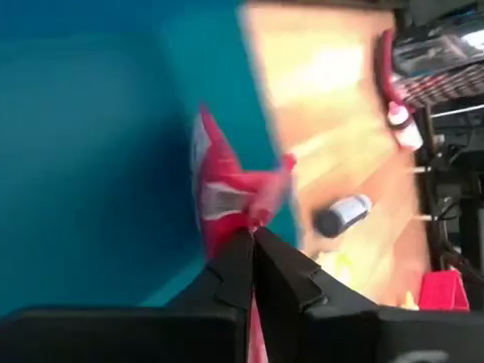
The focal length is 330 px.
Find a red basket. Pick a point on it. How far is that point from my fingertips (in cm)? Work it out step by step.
Where the fingertips would meet: at (250, 241), depth ~ 11.0 cm
Red basket: at (442, 296), depth ~ 62.4 cm
Ahead = object depth - fingertip depth = 62.4 - 11.0 = 51.4 cm
Right of the fingertips ~ 41.9 cm
Down from the fingertips ~ 19.8 cm
Straight-line distance = sqrt(ahead**2 + right**2 + down**2) = sqrt(51.4**2 + 41.9**2 + 19.8**2) = 69.2 cm
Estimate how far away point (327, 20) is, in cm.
41.3
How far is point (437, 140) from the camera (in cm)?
76.0
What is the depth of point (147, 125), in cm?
21.4
